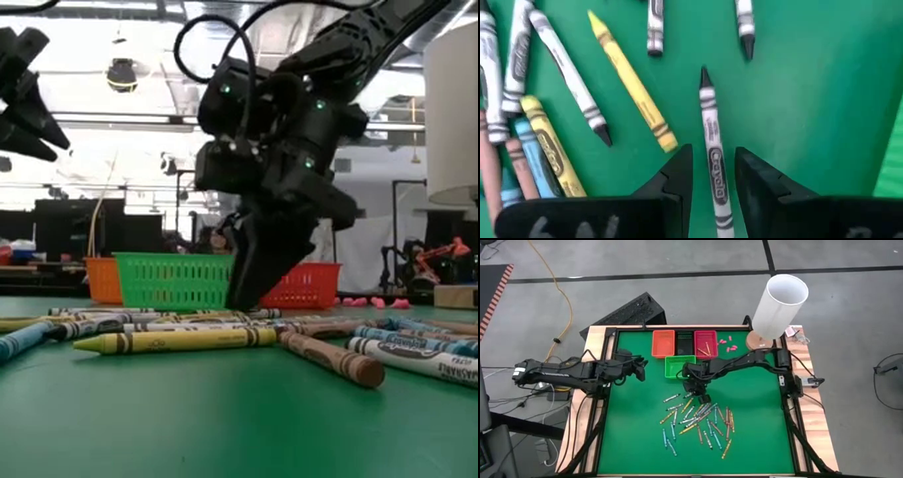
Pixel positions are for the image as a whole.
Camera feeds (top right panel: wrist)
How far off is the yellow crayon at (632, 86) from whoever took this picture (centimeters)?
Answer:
Around 11.6 cm.
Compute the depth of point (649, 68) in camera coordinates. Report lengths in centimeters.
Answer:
Around 12.4 cm.
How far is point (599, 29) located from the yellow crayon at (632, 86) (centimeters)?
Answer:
Around 3.9 cm.
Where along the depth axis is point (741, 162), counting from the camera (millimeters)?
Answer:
Around 86 mm.
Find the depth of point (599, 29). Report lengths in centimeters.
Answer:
Around 12.1 cm.
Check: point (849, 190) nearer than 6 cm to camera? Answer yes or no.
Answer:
No.
